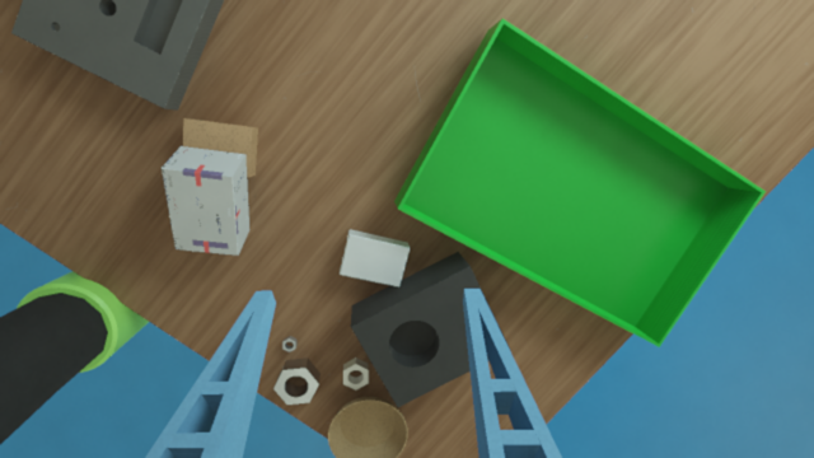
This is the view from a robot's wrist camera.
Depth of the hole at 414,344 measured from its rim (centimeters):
2.2
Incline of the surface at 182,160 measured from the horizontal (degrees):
67
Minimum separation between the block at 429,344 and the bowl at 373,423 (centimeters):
1.4
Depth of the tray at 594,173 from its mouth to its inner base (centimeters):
4.0
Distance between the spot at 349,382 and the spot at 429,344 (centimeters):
9.4
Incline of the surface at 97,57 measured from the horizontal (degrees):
0
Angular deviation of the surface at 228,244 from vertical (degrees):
67
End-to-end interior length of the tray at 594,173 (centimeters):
29.7
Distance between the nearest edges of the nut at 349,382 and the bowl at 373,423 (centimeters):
0.9
